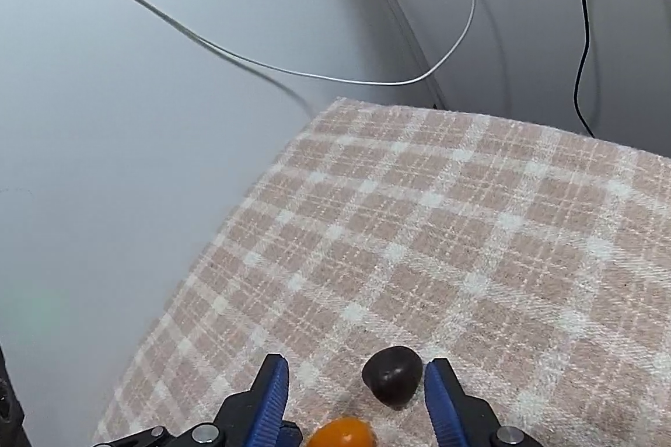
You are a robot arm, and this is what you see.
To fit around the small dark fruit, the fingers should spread 1.0 inches.
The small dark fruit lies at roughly 5.5 inches from the camera.
